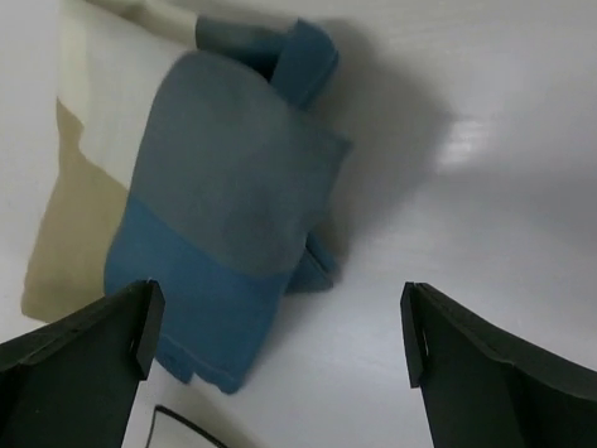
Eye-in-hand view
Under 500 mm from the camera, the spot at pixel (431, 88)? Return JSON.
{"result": true}

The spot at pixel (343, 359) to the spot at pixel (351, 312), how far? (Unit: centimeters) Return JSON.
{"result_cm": 3.1}

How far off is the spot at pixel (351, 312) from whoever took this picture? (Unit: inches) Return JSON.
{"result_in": 11.1}

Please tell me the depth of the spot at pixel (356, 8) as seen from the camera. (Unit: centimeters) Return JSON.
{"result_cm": 24.3}

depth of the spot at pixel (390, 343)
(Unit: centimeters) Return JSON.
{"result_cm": 27.4}

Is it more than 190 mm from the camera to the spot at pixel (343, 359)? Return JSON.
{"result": true}

